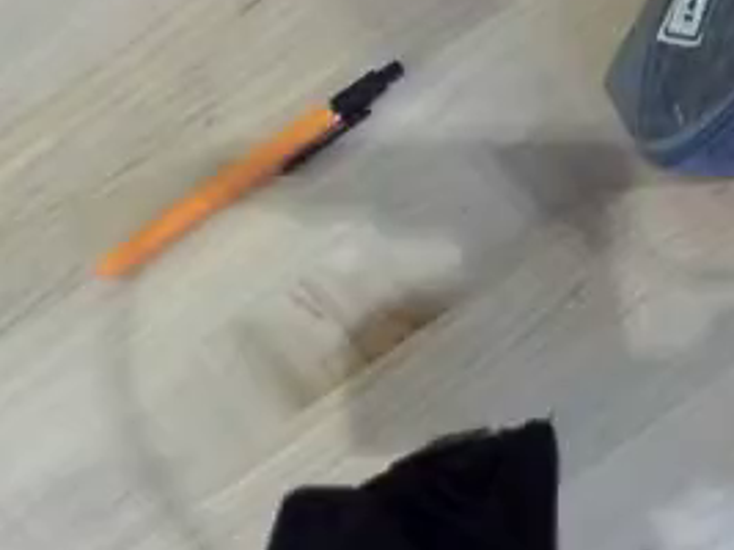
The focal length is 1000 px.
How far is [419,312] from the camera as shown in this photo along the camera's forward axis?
0.429m

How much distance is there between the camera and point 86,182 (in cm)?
43.5

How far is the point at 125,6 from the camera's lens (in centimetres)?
43.5

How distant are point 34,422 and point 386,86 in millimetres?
198

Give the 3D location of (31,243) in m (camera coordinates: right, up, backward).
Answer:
(-0.130, 0.011, -0.436)

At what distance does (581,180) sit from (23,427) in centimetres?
25.1

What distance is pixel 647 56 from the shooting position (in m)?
0.395

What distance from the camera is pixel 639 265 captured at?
42.6 cm

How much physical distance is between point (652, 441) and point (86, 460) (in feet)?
0.781

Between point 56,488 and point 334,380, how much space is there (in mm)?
120

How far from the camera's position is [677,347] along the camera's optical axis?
0.425m

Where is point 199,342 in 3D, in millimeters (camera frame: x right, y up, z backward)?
(-67, -29, -433)

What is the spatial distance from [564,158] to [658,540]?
174 millimetres

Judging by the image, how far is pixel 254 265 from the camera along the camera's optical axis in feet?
1.419

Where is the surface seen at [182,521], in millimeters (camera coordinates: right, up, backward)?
(-75, -103, -433)

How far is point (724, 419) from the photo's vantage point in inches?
16.68

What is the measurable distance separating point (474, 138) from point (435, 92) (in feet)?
0.081

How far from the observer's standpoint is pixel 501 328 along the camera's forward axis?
428mm
